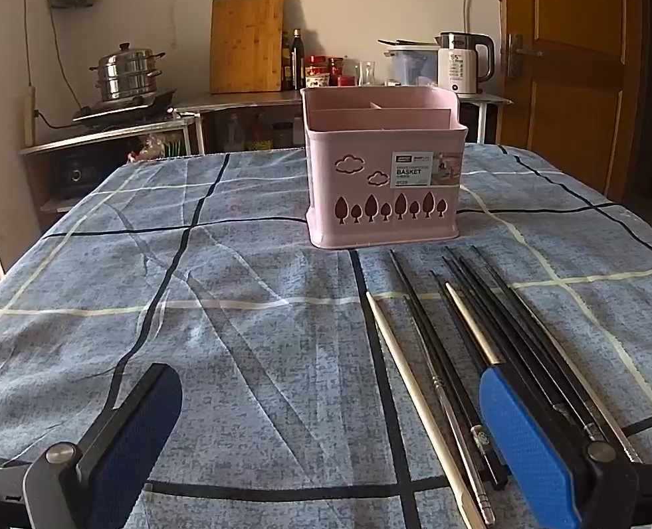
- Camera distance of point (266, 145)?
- 165.2 cm
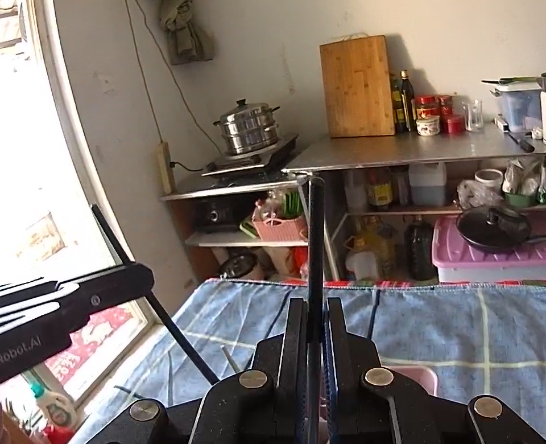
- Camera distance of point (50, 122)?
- 126.7 cm
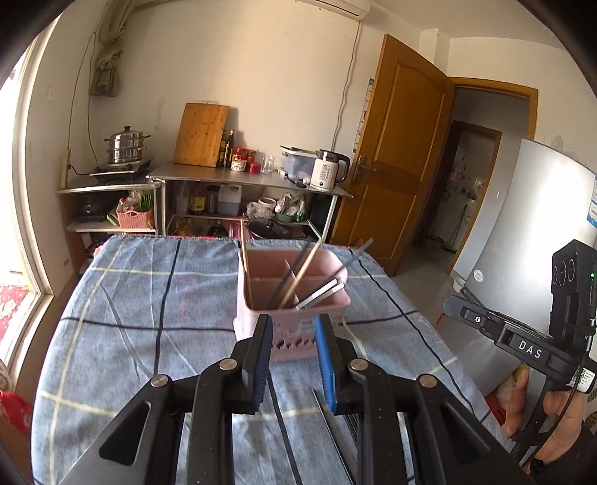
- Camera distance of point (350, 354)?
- 8.7 cm
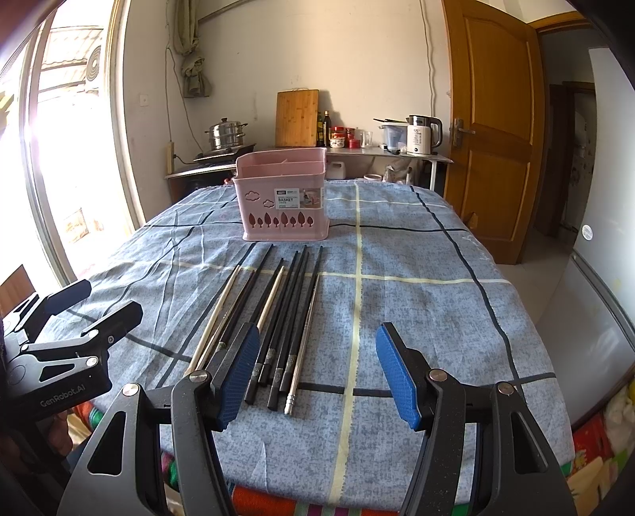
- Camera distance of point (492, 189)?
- 124.5 cm
